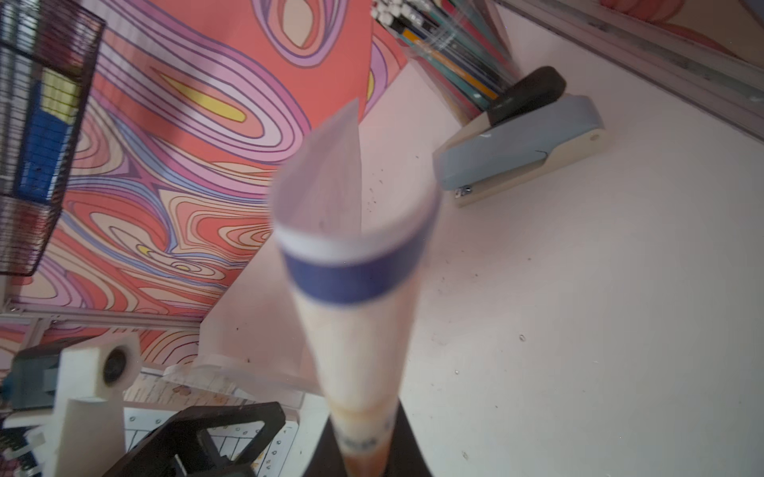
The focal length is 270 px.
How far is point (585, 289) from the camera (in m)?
0.238
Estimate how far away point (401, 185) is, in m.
0.424
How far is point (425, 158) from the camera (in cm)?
40.3
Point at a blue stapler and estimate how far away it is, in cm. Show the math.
Location: (539, 130)
Edges: (497, 98), (531, 179)
Span in pixels = √((531 - 497)² + (179 - 98)²) = 88 px
Physical span ≈ 8.7 cm
Depth = focal length · physical span / span in pixels = 270 · 8.7 / 88 = 26.7 cm
